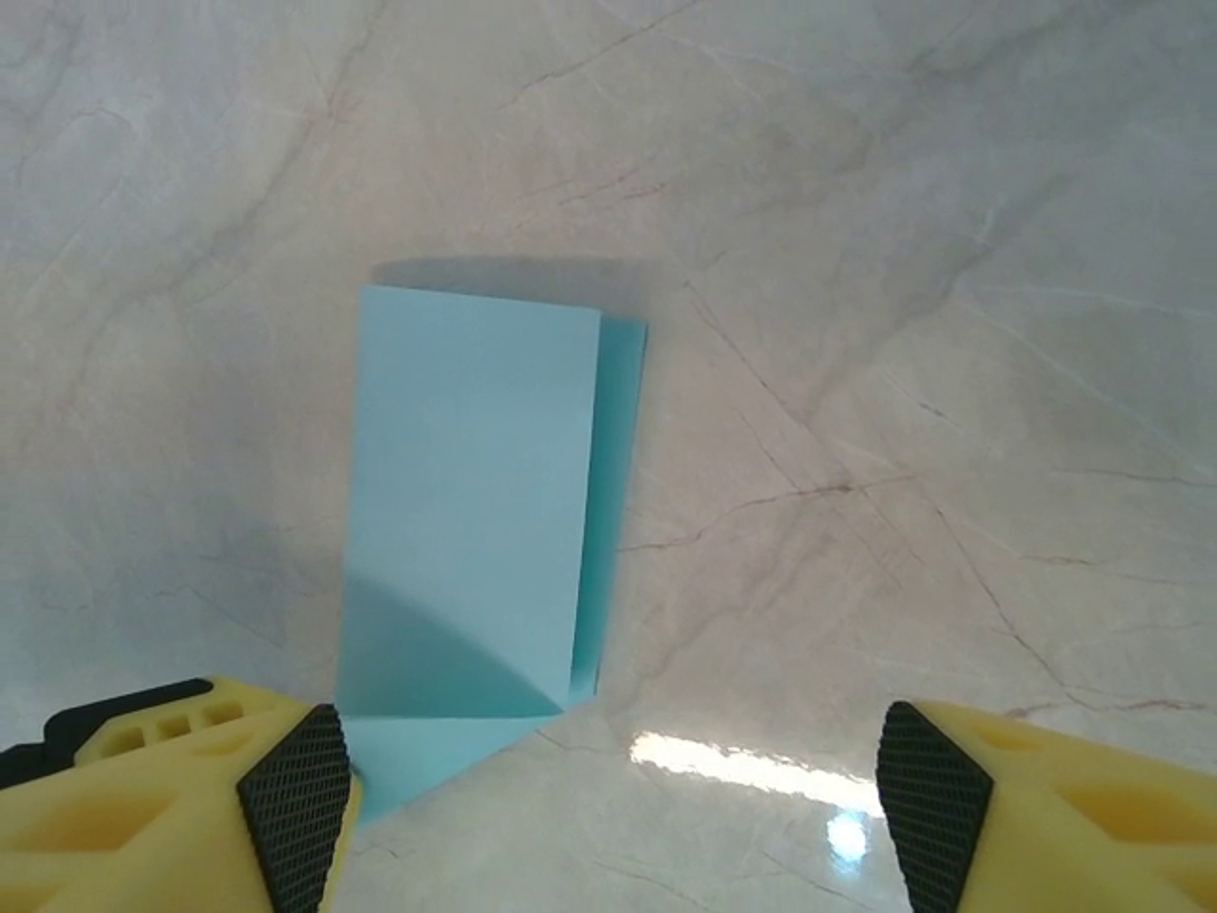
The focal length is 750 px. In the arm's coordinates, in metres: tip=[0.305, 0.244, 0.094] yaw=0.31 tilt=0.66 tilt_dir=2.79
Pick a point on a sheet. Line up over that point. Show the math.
Sheet: pixel (476, 495)
Where the gripper would land: (811, 594)
Error right in the picture ≈ -0.092 m
Error up in the picture ≈ 0.018 m
Picture right, in the arm's axes = (cos(yaw), sin(yaw)) = (cos(0.31), sin(0.31)) = (0.952, 0.305)
Picture up, in the arm's axes = (-sin(yaw), cos(yaw)) = (-0.305, 0.952)
Move = error right × picture right + error up × picture up = -0.092 × (0.952, 0.305) + 0.018 × (-0.305, 0.952) = (-0.093, -0.011) m
Target = tip + move = (0.305, 0.244) + (-0.093, -0.011) = (0.212, 0.233) m
Distance to move = √((-0.093)² + (-0.011)²) = 0.094 m
Lined up already (within 0.02 m)? 0.094 ≥ 0.02, so no
